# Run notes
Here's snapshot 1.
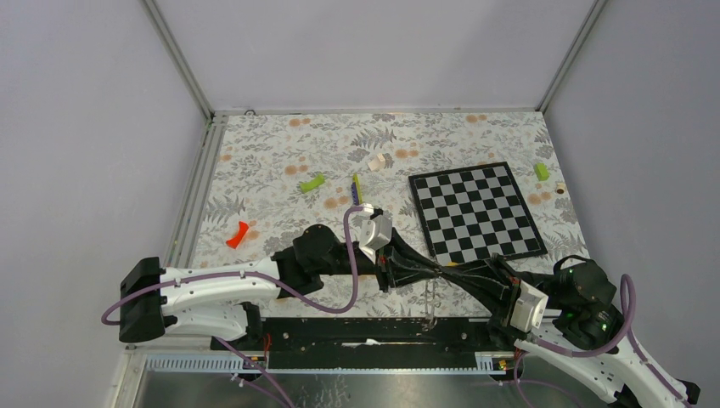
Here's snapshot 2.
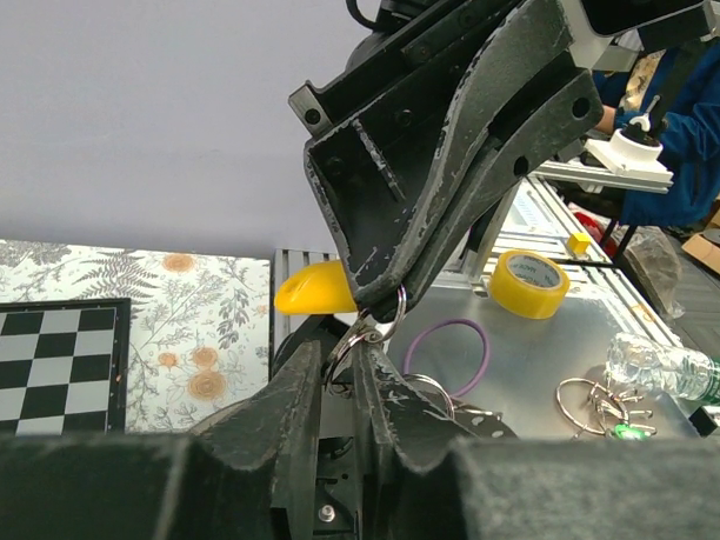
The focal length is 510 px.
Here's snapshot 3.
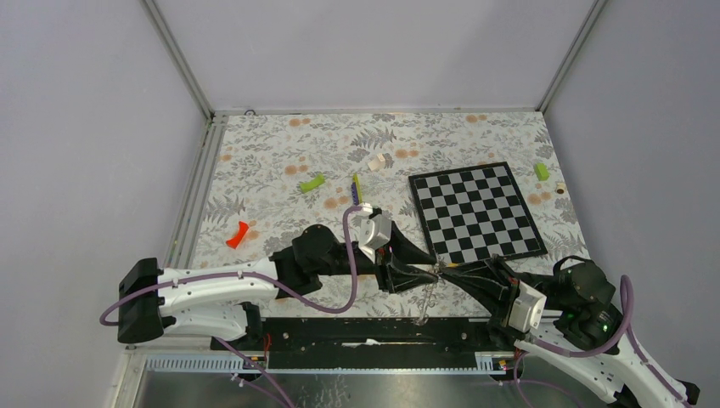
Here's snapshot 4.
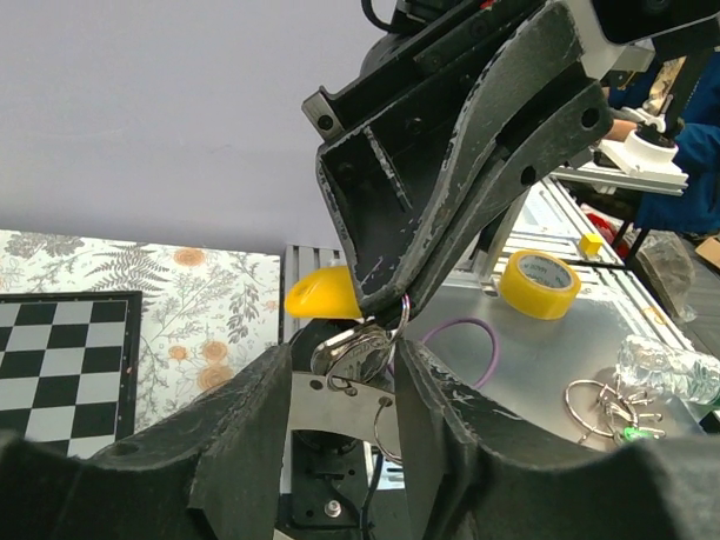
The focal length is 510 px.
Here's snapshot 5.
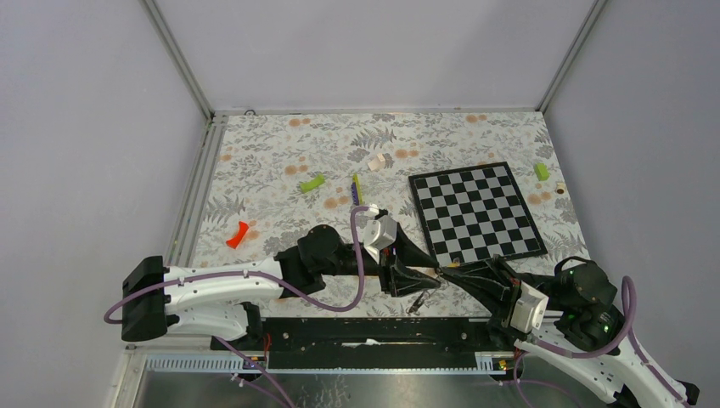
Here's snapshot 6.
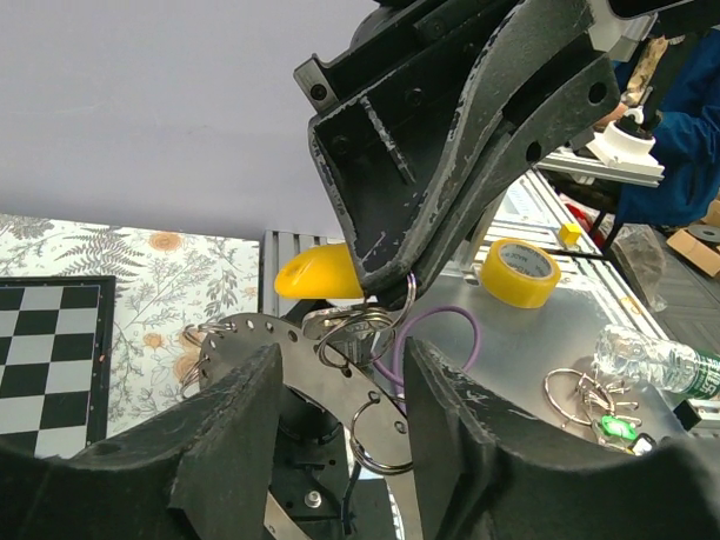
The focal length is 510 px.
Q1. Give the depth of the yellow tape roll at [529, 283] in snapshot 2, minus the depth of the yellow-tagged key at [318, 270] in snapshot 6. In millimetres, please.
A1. 583 mm

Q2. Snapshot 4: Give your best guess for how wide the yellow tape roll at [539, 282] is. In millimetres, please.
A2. around 103 mm

